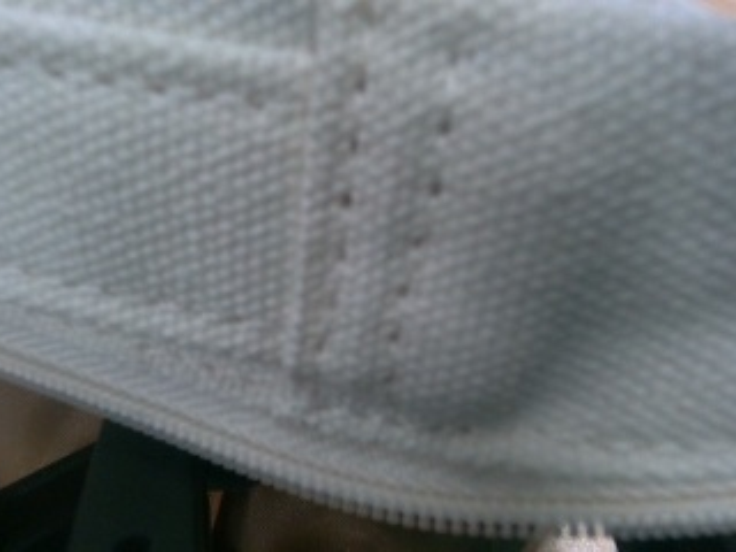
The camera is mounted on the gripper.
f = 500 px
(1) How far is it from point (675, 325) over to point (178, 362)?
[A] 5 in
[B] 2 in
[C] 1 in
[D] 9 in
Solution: [B] 2 in
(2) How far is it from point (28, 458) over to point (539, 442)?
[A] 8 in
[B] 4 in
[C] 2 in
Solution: [B] 4 in
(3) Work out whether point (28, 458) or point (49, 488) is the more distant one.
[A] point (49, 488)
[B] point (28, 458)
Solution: [B] point (28, 458)
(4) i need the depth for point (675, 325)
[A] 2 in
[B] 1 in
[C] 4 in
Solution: [A] 2 in
